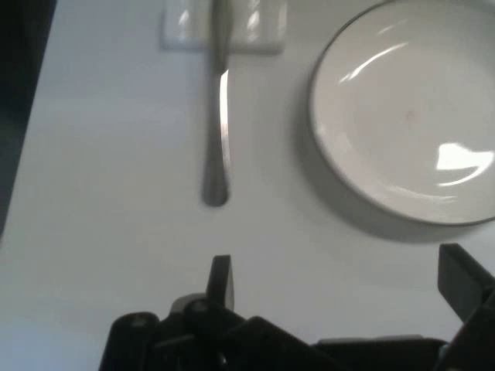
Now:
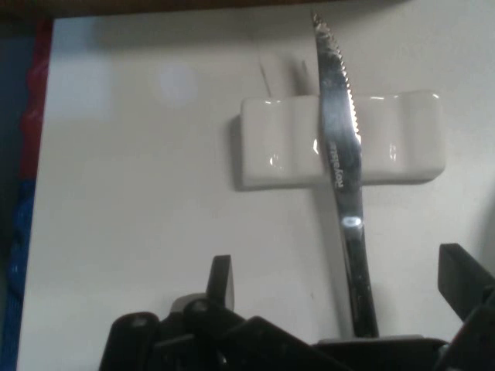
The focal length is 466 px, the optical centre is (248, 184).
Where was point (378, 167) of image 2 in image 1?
[243, 38]
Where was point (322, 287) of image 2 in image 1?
[202, 108]
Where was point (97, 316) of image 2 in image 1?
[72, 112]
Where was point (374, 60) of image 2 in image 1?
out of view
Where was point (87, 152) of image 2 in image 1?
[78, 21]
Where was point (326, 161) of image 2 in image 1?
[213, 32]
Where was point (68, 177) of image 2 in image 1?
[65, 34]
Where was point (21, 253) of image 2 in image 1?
hidden
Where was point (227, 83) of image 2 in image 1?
out of view
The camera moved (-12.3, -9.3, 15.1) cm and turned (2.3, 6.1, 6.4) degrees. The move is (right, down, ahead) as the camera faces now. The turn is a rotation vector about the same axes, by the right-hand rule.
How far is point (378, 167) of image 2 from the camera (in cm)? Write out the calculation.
Same point in image 1: (243, 38)
Lens distortion: small
With the camera's turn undone = (243, 38) rotated by (-2.3, -6.1, -6.4) degrees = (178, 61)
Shift in x = 178 - 378 = -200 px
Pixels from centre = 178 - 248 = -70 px
Depth = (focal length · move right - pixels from centre · move ahead) / shift = (466 · (-12.3) - (-70) · 15.1) / (-200) = (-5731.8 - (-1057)) / (-200) = -4674.8 / (-200) = 23.4 cm
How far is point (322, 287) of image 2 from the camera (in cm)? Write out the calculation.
Same point in image 1: (202, 108)
Lens distortion: small
With the camera's turn undone = (202, 108) rotated by (-2.3, -6.1, -6.4) degrees = (144, 134)
Shift in x = 144 - 322 = -178 px
Pixels from centre = 144 - 248 = -104 px
Depth = (focal length · move right - pixels from centre · move ahead) / shift = (466 · (-12.3) - (-104) · 15.1) / (-178) = (-5731.8 - (-1570.4)) / (-178) = -4161.4 / (-178) = 23.4 cm
